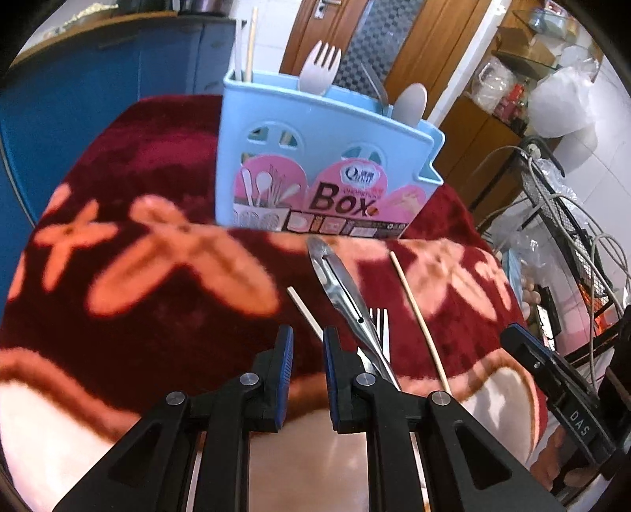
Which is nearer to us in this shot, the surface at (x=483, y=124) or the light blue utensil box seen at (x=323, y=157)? the light blue utensil box seen at (x=323, y=157)
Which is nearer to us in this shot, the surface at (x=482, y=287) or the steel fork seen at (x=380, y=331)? the steel fork seen at (x=380, y=331)
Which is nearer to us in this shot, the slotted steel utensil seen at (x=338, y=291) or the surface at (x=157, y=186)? the slotted steel utensil seen at (x=338, y=291)
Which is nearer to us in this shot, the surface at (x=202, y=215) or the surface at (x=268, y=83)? the surface at (x=268, y=83)
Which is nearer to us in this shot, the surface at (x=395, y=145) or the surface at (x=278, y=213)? the surface at (x=395, y=145)
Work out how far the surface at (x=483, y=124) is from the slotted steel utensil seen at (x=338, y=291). 1.056 meters
